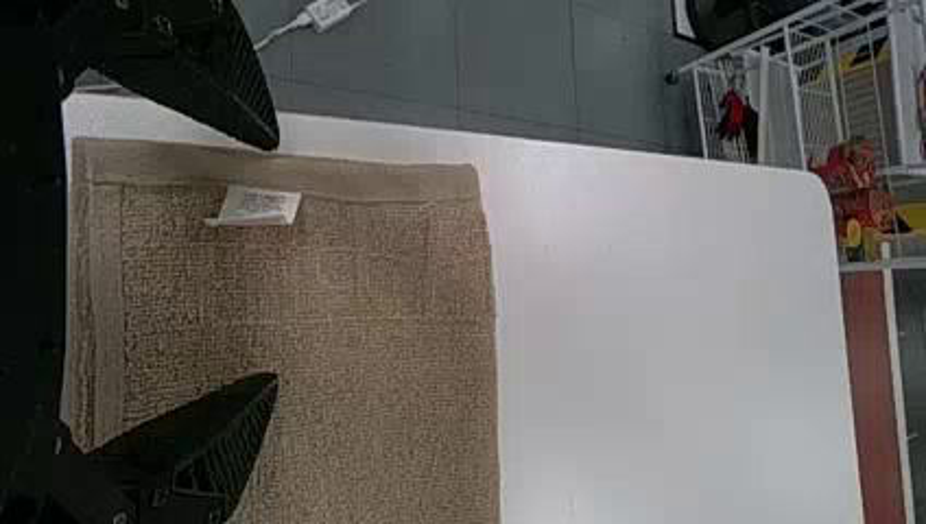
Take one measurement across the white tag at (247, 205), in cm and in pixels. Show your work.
Physical size ~ 2.9 cm
Edges: (221, 206), (297, 204)
Size in pixels = sqrt((297 - 221)**2 + (206 - 204)**2) = 76 px
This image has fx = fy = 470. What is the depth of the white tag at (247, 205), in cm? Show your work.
Depth = focal length * physical size / size in pixels = 470 * 2.9 / 76 = 17.9 cm
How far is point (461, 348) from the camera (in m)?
0.235
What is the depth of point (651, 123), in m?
1.570
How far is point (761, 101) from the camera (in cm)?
160.6
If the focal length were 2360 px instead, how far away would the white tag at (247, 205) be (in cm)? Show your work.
Depth = focal length * physical size / size in pixels = 2360 * 2.9 / 76 = 90.1 cm
